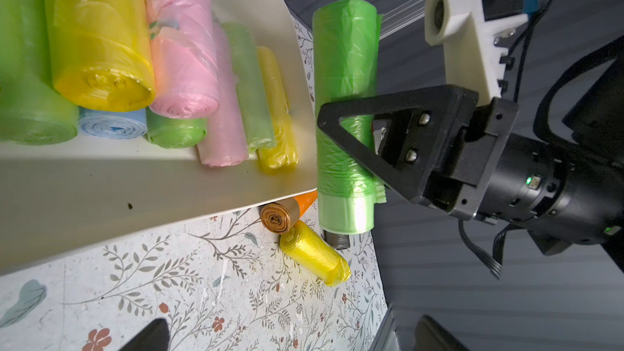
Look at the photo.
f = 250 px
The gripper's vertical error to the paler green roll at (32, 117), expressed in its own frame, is 0.061 meters up.
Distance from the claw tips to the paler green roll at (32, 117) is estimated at 0.163 meters.
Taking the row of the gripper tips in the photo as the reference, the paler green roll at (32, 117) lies above it.
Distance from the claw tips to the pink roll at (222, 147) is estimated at 0.186 meters.
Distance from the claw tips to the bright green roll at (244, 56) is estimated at 0.278 meters.
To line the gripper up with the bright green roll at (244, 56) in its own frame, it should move 0.052 meters left and 0.085 meters up.
